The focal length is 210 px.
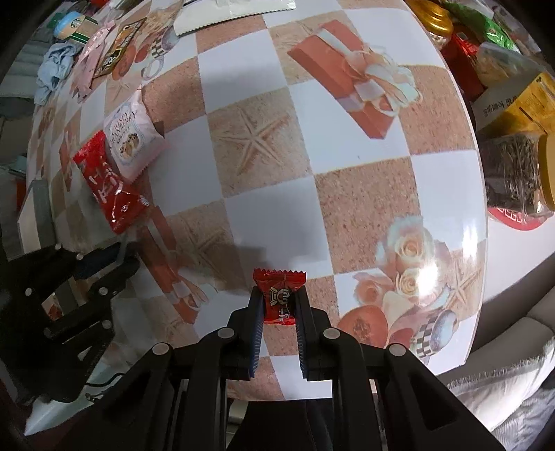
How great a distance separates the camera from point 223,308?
185mm

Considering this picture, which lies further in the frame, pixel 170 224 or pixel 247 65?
pixel 170 224

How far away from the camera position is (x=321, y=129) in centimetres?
14.2

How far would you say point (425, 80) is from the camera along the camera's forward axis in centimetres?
11.4

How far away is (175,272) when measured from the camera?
188mm

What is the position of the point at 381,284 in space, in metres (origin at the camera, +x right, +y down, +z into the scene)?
(0.082, 0.038, 0.155)

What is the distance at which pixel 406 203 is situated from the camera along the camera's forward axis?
0.14m

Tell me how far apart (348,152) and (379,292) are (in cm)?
11.3

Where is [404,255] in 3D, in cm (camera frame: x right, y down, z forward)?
(9.9, 1.5, 14.8)

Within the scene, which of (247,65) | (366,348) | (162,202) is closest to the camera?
(366,348)

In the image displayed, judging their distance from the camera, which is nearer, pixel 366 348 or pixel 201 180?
pixel 366 348

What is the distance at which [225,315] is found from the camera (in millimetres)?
187

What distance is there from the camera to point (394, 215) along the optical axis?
144 millimetres

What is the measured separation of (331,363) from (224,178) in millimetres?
147

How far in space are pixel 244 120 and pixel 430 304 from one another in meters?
0.22

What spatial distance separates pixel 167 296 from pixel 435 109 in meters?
0.31

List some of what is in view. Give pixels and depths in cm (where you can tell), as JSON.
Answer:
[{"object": "cup", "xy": [73, 25]}, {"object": "green bag", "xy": [486, 27]}, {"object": "checkered tablecloth", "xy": [364, 194], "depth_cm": 14.6}, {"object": "small red wrapped candy", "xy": [279, 277], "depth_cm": 11.8}, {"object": "blue cloth", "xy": [55, 69]}, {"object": "tan lid", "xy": [547, 172]}]

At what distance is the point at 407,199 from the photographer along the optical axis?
0.461 feet
